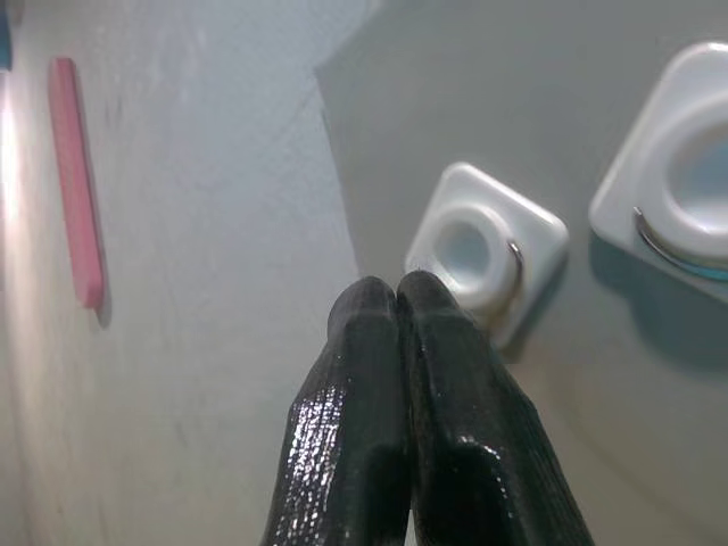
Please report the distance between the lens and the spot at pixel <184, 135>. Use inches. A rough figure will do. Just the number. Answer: 11
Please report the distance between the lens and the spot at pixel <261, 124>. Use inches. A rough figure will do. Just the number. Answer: 8
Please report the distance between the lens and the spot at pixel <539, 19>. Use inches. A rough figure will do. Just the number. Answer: 4
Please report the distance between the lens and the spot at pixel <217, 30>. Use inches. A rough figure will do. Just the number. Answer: 9
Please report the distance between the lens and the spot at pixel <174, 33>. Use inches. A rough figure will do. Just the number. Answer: 11
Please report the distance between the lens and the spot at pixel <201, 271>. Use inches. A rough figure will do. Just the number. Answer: 11
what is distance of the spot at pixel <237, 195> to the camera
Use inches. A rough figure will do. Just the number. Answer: 9
